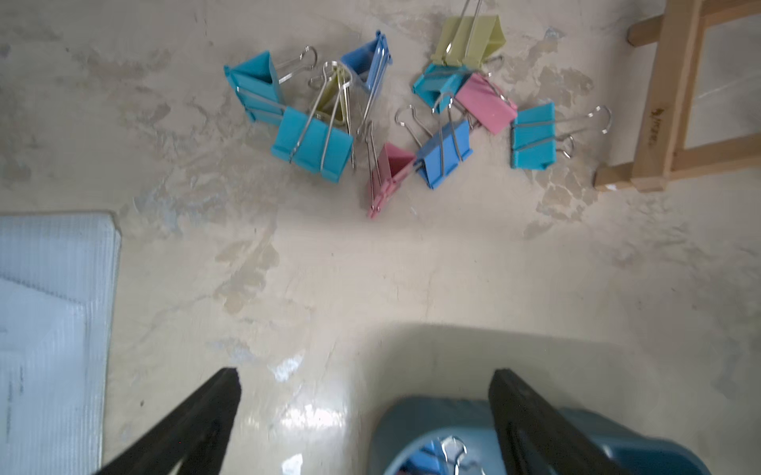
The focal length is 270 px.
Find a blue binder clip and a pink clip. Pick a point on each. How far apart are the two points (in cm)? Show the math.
Blue binder clip: pixel (310, 144), depth ≈ 17.9 cm
Pink clip: pixel (492, 111), depth ≈ 22.7 cm
Gap across the image ≈ 15.1 cm
Depth gap = 22.7 - 17.9 = 4.8 cm
Total distance = sqrt(gap across the image^2 + depth gap^2) = sqrt(15.1^2 + 4.8^2) = 15.8 cm
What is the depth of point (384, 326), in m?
0.218
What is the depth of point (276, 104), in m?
0.183
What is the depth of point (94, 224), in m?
0.192
